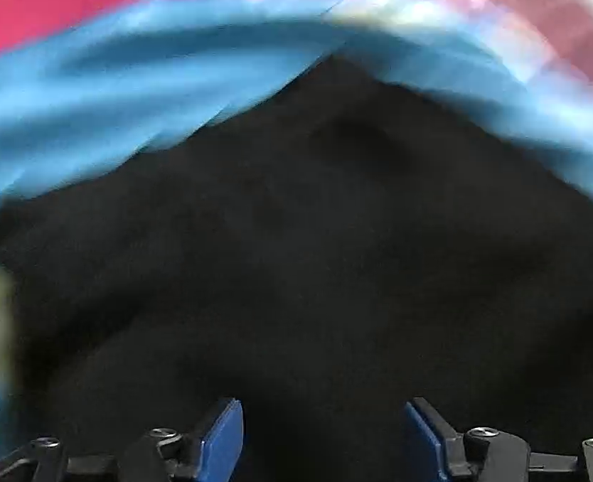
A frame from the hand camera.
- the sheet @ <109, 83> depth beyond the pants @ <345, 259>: 12 cm
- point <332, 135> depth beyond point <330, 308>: 8 cm
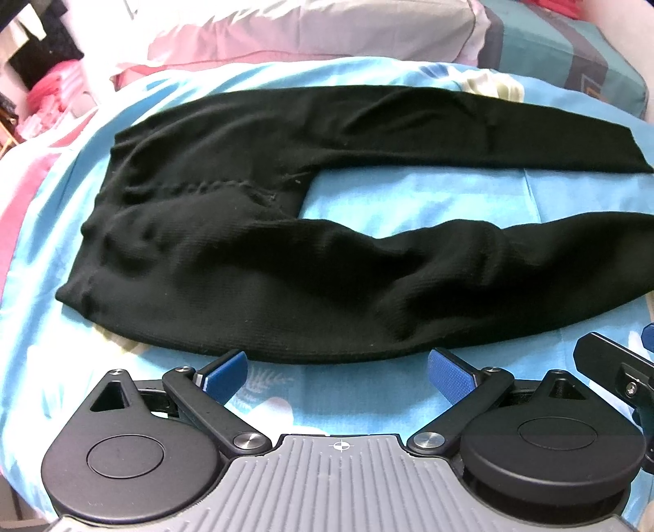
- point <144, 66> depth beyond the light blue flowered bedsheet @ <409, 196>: 31 cm
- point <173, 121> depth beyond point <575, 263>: 10 cm
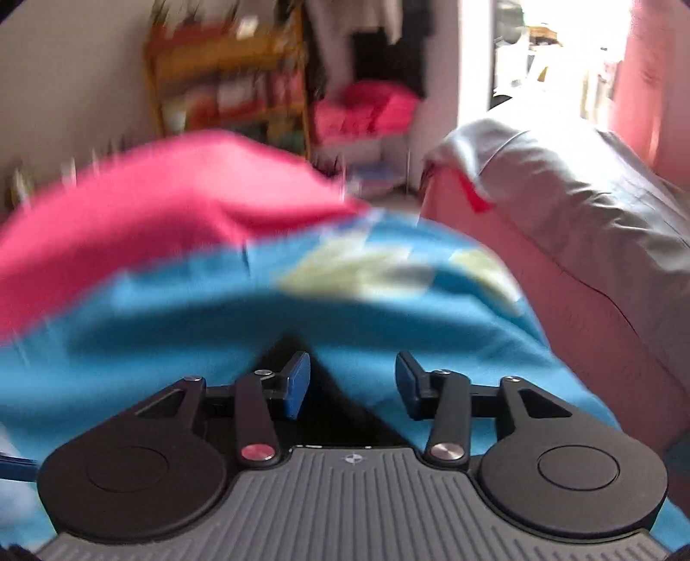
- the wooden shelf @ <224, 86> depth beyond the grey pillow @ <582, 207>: 82 cm
